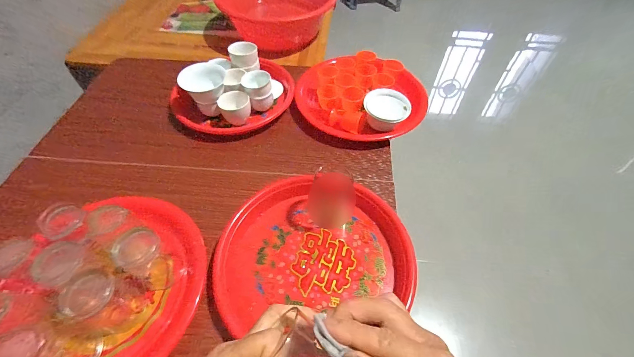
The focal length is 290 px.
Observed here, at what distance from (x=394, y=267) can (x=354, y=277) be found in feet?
0.186

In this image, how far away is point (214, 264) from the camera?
375mm

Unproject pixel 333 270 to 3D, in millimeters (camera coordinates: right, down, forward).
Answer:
(22, 125, 396)

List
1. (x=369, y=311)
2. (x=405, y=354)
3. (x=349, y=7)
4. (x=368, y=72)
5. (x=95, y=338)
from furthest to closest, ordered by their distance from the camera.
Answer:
1. (x=349, y=7)
2. (x=368, y=72)
3. (x=95, y=338)
4. (x=369, y=311)
5. (x=405, y=354)

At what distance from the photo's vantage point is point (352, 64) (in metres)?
0.588

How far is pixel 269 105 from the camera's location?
22.74 inches

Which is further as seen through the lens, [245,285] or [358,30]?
[358,30]

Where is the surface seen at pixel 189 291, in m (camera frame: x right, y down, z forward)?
(-0.164, 0.145, 0.372)

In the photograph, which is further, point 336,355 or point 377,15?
point 377,15

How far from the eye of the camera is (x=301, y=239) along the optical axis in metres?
0.423

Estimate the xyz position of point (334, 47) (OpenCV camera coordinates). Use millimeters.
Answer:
(134, -1012, 2256)

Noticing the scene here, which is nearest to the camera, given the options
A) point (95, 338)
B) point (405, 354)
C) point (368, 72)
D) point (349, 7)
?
point (405, 354)

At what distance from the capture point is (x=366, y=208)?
17.46 inches

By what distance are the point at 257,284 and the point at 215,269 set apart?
59 mm

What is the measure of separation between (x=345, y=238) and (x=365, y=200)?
0.218 feet

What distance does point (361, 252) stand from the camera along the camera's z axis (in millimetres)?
410

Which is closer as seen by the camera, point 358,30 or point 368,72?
point 368,72

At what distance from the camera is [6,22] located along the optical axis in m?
0.616

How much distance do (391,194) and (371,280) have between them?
14.7 cm

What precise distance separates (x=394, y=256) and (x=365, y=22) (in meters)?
2.210

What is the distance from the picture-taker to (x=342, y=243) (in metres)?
0.418

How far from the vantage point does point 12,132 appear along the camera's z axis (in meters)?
0.663

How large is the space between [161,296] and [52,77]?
712 millimetres
